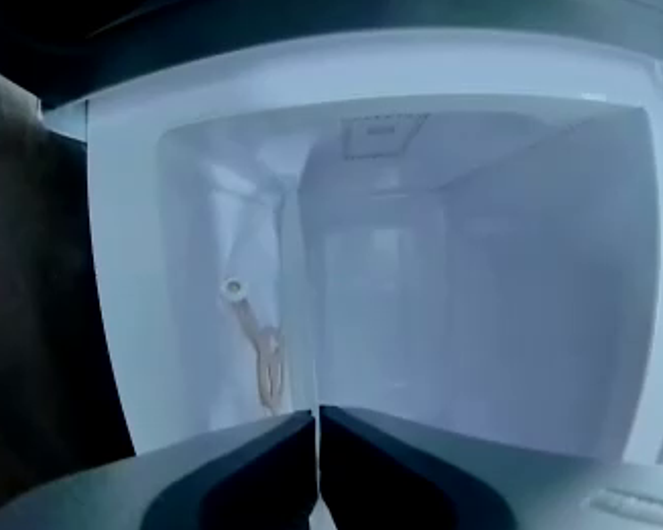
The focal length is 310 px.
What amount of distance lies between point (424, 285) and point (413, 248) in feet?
0.144

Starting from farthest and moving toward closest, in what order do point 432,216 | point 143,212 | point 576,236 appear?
point 432,216
point 576,236
point 143,212

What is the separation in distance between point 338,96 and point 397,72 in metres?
0.019

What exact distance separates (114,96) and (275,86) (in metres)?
0.056

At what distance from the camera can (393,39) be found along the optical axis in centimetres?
7.5

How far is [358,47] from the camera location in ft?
0.252

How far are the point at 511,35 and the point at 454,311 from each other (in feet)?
0.984

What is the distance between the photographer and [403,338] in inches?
14.13

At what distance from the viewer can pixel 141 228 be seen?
0.094 metres

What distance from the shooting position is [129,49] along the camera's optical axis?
64mm

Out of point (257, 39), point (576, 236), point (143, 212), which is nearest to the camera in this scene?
point (257, 39)

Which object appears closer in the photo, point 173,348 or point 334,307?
point 173,348

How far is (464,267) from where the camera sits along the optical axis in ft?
0.972

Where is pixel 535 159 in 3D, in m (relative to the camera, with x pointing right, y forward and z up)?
(0.118, 0.156, 0.060)

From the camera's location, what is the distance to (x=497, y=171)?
0.208 metres

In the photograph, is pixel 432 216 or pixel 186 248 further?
pixel 432 216

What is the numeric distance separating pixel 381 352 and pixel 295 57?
13.28 inches

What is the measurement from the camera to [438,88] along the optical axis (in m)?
0.082

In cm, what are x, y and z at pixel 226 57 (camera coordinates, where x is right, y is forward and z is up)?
(-3.0, 7.7, 6.1)

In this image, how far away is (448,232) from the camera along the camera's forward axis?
33.1cm

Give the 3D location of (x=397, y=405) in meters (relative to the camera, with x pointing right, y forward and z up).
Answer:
(0.086, 0.371, -0.179)

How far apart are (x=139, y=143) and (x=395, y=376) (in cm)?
36.1

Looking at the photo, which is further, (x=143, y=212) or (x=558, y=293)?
(x=558, y=293)
